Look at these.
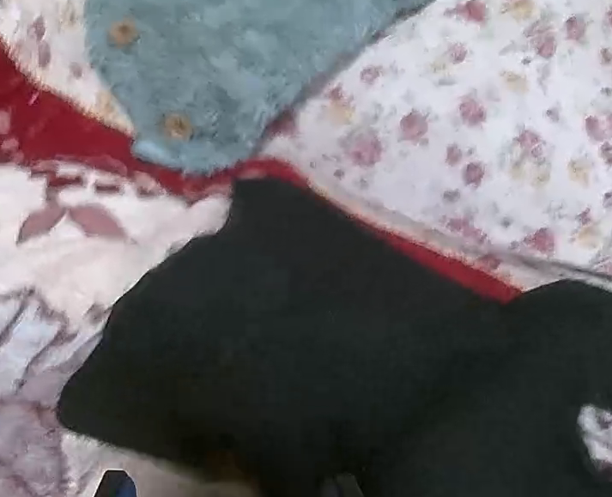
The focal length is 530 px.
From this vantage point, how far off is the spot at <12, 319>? Roughly 22.3 centimeters
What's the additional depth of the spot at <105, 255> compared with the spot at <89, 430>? Roughly 10.4 centimeters
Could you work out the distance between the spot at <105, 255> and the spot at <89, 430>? Roughly 12.8 centimeters
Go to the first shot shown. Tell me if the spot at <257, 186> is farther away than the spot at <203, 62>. No
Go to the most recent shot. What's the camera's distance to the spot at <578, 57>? Roughly 47.2 centimeters
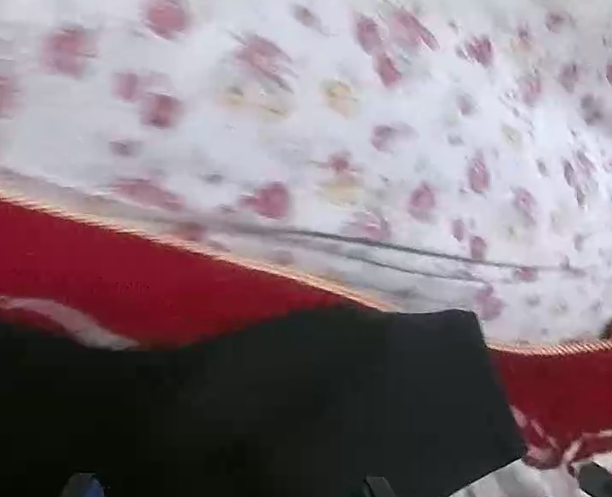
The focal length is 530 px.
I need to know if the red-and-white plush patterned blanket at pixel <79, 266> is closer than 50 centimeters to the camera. Yes
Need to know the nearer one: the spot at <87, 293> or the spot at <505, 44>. The spot at <87, 293>
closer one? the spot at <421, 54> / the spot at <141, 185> The spot at <141, 185>
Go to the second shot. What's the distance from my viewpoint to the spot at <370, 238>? Roughly 37.2 centimeters
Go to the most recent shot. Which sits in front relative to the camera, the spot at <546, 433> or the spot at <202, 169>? The spot at <202, 169>
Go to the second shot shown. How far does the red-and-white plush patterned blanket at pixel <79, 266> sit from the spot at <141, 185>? Roughly 6.8 centimeters
